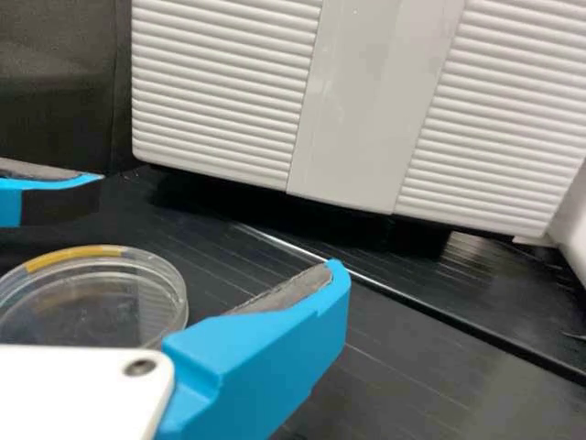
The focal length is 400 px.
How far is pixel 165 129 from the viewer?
11.61 inches

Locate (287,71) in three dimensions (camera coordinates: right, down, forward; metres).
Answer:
(-0.001, -0.099, 0.265)

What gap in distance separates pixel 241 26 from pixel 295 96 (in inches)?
2.16

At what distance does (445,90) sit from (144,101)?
0.21 metres

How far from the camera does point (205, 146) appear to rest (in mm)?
297

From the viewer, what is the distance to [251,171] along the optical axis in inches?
11.87

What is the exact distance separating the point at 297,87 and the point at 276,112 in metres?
0.02

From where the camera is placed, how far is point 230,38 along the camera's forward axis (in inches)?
10.24

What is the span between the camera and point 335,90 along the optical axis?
0.27 meters

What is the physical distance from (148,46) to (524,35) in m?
0.24

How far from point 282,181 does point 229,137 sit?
0.05 m

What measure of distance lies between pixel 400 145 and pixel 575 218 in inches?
5.99

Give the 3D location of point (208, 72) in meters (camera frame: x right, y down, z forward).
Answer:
(-0.055, -0.100, 0.272)

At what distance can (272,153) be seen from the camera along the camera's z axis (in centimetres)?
29.3

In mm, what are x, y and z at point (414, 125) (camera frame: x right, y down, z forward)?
(85, -65, 273)

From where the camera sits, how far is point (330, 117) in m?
0.28

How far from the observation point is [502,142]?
27.5 centimetres

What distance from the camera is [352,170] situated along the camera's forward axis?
291 mm
